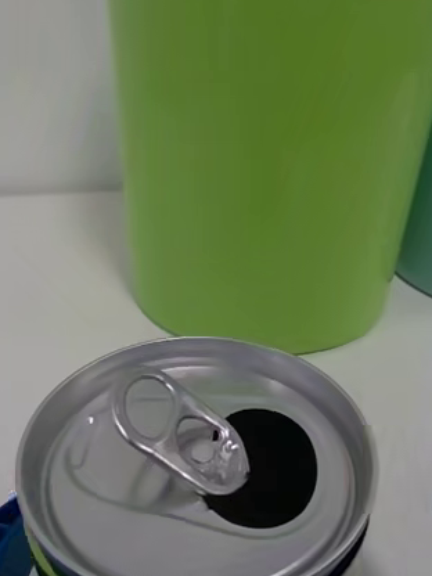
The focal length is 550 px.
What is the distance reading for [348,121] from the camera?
0.208 m

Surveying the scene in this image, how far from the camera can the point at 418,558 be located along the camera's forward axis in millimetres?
165

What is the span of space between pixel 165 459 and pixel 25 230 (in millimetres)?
339

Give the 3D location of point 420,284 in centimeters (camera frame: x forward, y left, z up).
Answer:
(32.0, -12.2, 0.2)

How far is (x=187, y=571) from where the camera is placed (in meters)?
0.064

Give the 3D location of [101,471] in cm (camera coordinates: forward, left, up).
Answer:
(7.8, 1.7, -2.7)

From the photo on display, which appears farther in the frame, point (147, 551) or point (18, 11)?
point (18, 11)

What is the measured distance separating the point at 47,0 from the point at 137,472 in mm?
392

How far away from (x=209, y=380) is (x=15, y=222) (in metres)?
0.337

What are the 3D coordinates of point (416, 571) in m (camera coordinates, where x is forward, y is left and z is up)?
(0.161, -0.063, -0.090)

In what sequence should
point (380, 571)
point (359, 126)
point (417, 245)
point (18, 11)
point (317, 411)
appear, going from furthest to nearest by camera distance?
point (18, 11), point (417, 245), point (359, 126), point (380, 571), point (317, 411)

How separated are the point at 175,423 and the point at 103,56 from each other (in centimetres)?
38.0

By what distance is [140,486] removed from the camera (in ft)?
0.249

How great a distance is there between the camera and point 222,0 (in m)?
0.191

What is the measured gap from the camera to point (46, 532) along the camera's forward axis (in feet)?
0.225

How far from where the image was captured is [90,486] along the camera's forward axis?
0.075 meters

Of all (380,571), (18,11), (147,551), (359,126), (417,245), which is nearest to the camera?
(147,551)

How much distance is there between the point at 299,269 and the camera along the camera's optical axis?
0.780 ft

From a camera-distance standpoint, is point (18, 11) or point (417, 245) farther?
point (18, 11)

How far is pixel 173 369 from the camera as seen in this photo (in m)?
0.098

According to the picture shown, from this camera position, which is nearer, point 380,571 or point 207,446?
point 207,446

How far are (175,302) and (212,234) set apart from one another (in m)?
0.045

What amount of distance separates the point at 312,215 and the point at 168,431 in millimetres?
159
